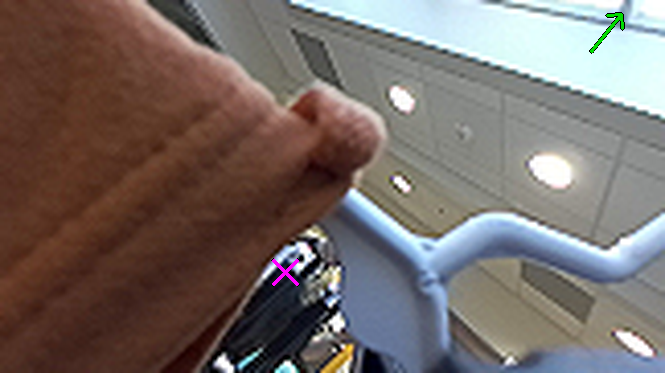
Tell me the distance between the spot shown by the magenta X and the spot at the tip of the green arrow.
A string stretched from the spot shown by the magenta X to the spot at the tip of the green arrow would measure 5.8 feet.
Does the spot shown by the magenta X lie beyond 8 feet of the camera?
No.
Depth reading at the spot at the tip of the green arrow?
The distance between the lens and the spot at the tip of the green arrow is 5.3 feet.
